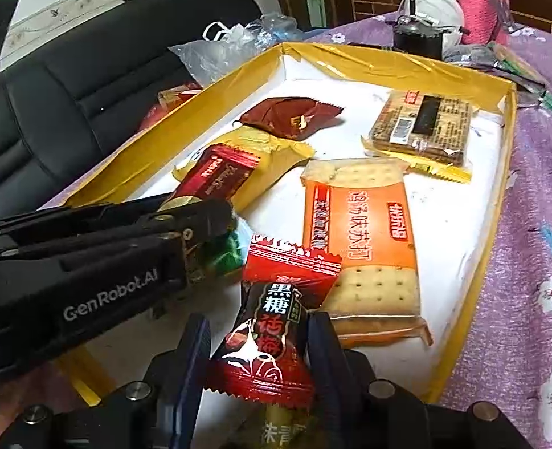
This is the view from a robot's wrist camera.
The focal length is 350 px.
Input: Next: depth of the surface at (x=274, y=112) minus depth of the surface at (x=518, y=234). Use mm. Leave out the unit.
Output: 77
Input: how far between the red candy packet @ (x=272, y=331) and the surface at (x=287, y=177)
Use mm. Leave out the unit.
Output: 139
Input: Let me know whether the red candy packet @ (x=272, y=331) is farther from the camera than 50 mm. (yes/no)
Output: yes
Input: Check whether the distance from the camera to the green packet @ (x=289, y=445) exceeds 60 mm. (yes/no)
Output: yes
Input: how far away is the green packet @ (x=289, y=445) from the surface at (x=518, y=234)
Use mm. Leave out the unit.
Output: 166
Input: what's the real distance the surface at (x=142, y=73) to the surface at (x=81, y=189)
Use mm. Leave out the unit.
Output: 978
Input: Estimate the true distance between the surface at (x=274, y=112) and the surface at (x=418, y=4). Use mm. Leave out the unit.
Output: 310
